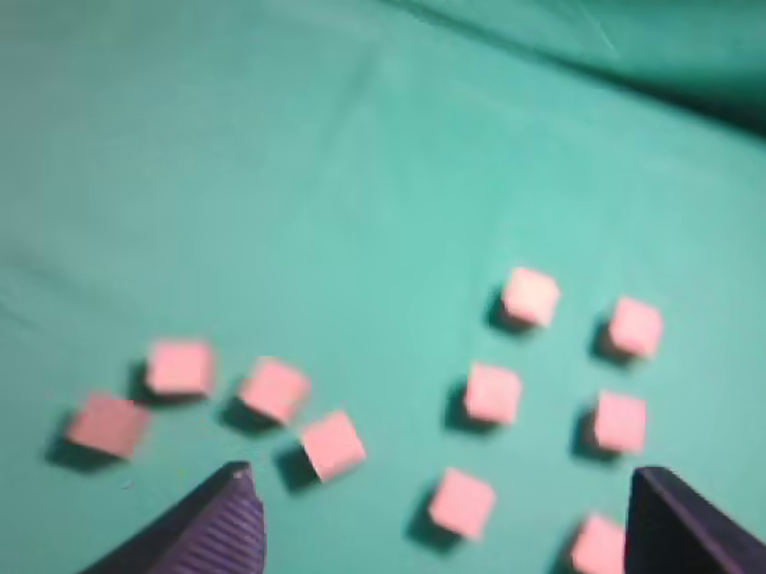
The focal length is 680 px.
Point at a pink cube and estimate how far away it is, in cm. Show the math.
Position in the image: (462, 506)
Edges: (435, 492), (489, 516)
Span in the image = √((489 - 435)² + (516 - 492)²) = 59 px
Actual span ≈ 3.5 cm
Distance = focal length · actual span / span in the image = 680 · 3.5 / 59 = 40.3 cm
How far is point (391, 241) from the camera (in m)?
0.503
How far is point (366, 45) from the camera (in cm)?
58.4
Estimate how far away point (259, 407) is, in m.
0.416
